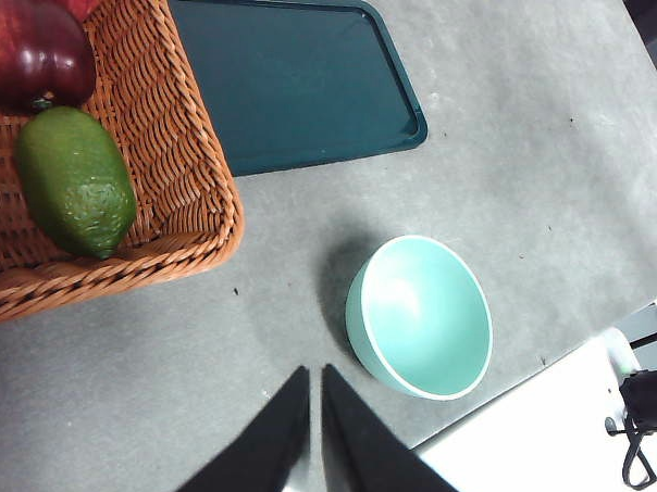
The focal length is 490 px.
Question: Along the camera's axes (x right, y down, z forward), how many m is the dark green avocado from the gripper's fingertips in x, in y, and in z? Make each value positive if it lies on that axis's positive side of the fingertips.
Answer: (-0.125, -0.071, 0.132)

